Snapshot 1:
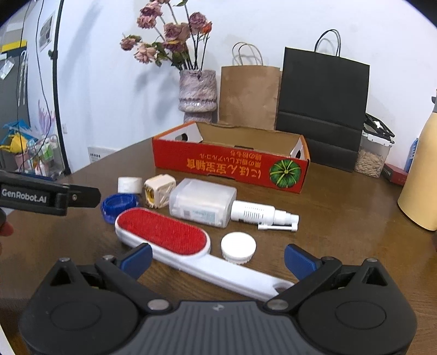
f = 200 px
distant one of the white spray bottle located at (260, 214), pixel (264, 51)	pixel (264, 51)
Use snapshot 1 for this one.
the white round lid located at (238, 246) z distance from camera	22.8 centimeters
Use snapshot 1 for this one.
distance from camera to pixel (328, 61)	39.7 centimeters
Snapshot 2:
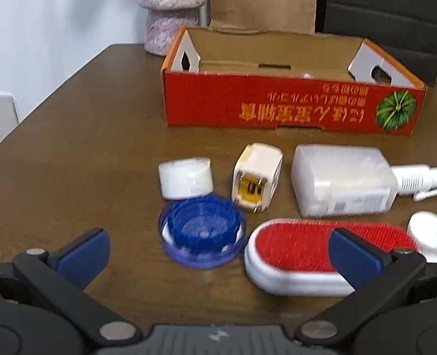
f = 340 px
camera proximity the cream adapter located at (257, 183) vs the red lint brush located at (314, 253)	the red lint brush
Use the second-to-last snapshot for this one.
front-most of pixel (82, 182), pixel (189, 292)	pixel (189, 292)
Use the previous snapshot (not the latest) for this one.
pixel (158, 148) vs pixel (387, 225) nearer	pixel (387, 225)
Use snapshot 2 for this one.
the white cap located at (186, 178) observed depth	27.2 centimeters
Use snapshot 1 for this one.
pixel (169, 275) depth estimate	20.4 centimeters
